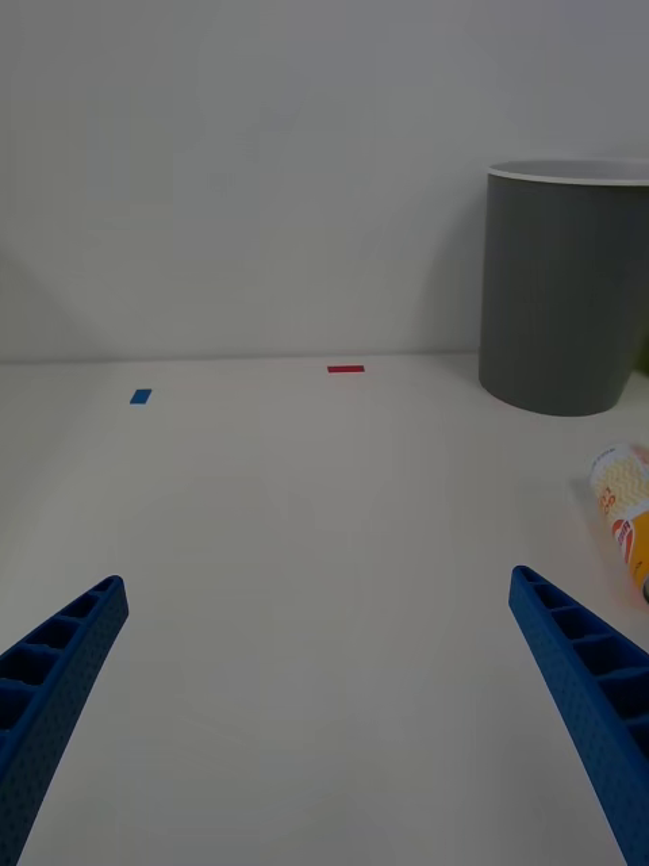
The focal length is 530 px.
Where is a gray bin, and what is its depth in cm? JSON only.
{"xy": [560, 299], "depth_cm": 49.0}
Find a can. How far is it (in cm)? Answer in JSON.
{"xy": [626, 517], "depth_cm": 36.7}
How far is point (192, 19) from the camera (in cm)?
50.5
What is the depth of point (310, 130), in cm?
56.0
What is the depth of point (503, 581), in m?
0.365
